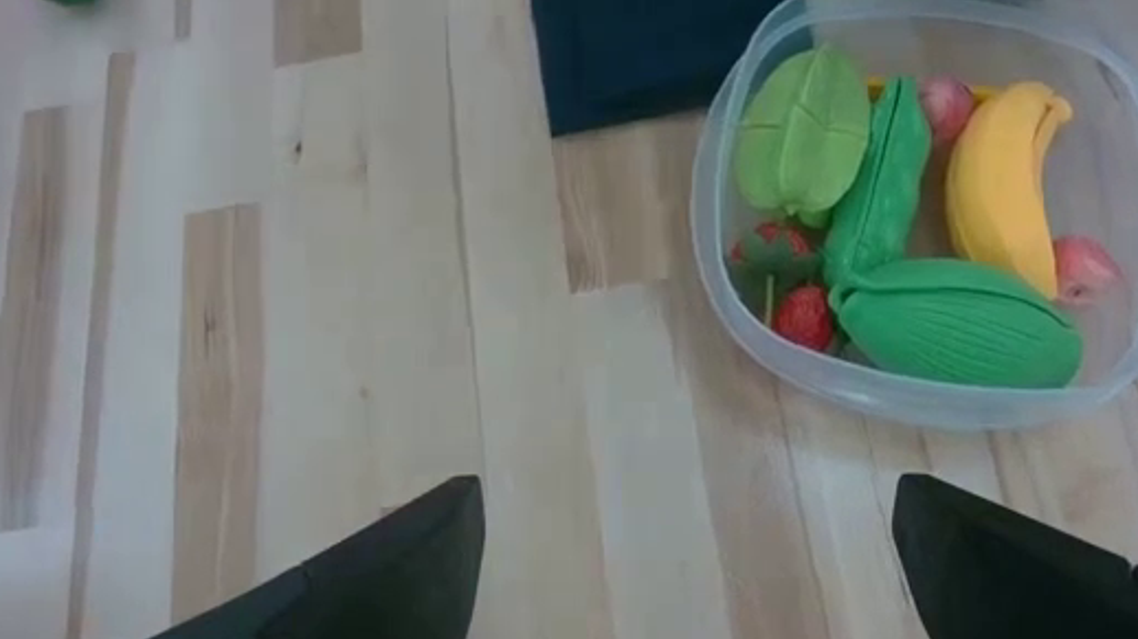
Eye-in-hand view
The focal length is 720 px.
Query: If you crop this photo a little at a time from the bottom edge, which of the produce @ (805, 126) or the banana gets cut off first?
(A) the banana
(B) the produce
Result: A
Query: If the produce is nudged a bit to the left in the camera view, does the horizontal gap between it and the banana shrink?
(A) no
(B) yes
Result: A
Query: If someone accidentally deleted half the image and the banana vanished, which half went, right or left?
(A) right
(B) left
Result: A
